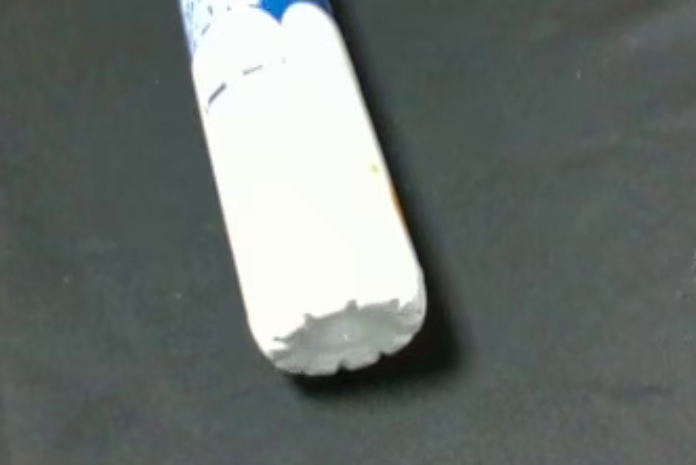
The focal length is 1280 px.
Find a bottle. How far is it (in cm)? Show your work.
Location: (320, 240)
Opposite edges: (203, 127), (360, 88)
Size in the image = √((360 − 203)² + (127 − 88)²) = 162 px
True size ≈ 4.9 cm
Distance from the camera = focal length × true size ÷ size in the image = 1280 × 4.9 ÷ 162 = 38.7 cm
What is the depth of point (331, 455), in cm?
36.1
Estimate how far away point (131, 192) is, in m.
0.405
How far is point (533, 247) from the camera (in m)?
0.399
